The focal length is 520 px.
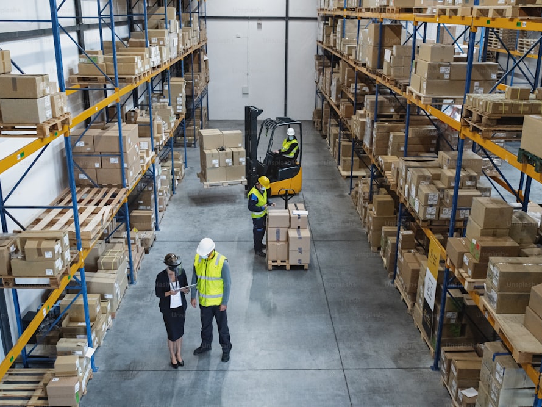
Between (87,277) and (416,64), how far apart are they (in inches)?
249

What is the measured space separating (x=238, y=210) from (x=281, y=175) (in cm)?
152

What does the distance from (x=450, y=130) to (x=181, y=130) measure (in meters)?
11.5

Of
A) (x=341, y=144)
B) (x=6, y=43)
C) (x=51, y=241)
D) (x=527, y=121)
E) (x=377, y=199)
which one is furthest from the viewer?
(x=341, y=144)

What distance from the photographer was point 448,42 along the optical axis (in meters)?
16.2

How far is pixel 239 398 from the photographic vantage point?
22.2 ft

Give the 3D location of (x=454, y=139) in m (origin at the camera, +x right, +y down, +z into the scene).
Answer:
(3.60, -1.26, 10.05)

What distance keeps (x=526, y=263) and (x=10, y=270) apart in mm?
5503

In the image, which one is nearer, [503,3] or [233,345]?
[503,3]

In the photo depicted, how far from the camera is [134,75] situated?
950 cm

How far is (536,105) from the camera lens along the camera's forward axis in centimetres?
559

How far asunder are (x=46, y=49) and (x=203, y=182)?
598cm

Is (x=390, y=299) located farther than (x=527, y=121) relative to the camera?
Yes

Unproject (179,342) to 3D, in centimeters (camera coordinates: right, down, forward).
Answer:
(-130, 196, 733)

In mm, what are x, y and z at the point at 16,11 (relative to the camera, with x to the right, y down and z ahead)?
(-3564, -2685, 7281)

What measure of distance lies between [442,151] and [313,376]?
503 centimetres

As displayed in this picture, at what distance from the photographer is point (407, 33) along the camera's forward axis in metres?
12.6

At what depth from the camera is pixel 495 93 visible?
684 cm

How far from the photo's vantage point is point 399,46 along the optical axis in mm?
9502

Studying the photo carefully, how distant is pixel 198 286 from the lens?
7271mm

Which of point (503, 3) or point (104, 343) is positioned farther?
point (104, 343)

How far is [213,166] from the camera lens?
1344cm

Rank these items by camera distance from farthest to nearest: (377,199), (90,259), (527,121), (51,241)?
1. (377,199)
2. (90,259)
3. (51,241)
4. (527,121)
